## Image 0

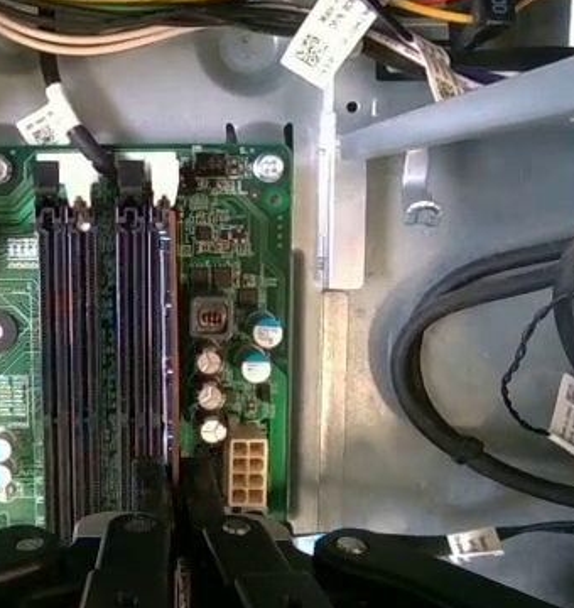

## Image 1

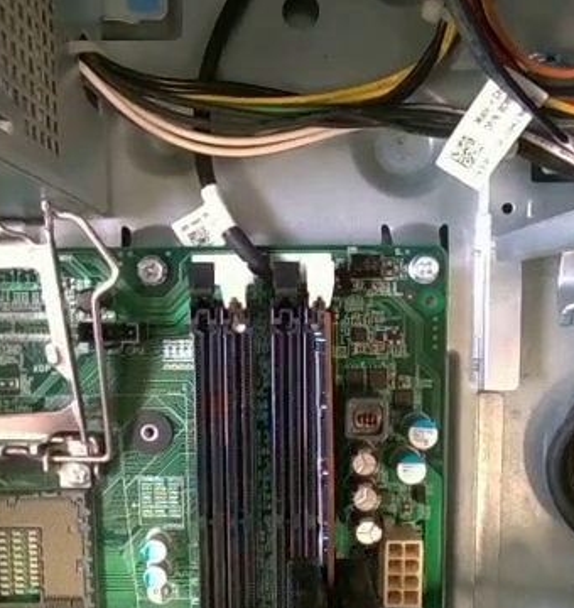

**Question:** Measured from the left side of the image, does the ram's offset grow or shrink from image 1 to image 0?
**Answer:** Shrink.

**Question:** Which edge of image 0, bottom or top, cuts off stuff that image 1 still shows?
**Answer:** Top.

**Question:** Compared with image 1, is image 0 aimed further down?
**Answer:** Yes.

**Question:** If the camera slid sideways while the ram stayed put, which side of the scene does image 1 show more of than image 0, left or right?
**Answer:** Left.

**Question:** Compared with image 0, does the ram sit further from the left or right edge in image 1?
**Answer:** Left.

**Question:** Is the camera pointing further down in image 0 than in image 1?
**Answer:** Yes.

